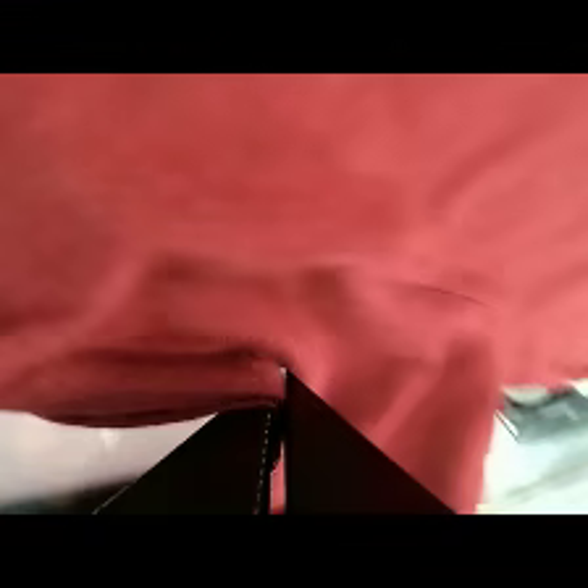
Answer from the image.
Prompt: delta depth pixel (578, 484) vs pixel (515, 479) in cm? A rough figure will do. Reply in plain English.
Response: Taking pixel (515, 479) as the reference, pixel (578, 484) is farther away by 8 cm.

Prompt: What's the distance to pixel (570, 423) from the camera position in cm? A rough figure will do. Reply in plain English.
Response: Looking through the camera, pixel (570, 423) is about 36 cm away.

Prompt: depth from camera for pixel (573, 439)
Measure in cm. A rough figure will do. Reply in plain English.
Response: The image puts pixel (573, 439) at a depth of 39 cm.

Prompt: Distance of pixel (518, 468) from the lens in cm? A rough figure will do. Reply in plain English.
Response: Looking through the camera, pixel (518, 468) is about 37 cm away.

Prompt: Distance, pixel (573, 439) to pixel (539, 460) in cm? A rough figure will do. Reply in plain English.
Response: The direct distance between pixel (573, 439) and pixel (539, 460) works out to 3 cm.

